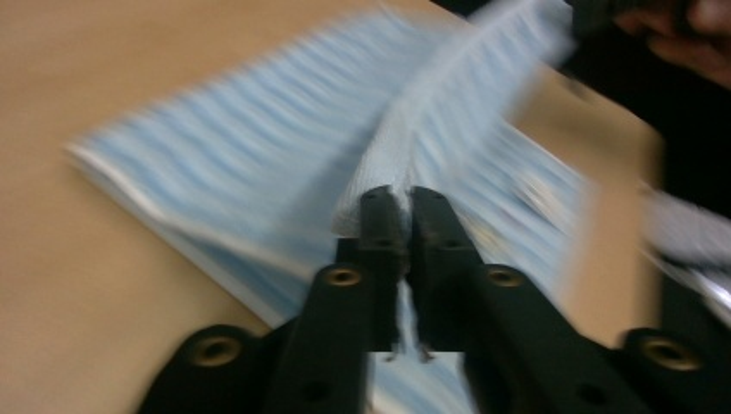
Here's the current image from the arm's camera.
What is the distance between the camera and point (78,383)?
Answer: approx. 14.9cm
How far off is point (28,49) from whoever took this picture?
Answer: approx. 24.4cm
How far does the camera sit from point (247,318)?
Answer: approx. 18.0cm
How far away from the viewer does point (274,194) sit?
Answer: approx. 22.6cm
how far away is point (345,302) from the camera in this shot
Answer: approx. 6.7cm
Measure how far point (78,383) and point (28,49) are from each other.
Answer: approx. 22.5cm
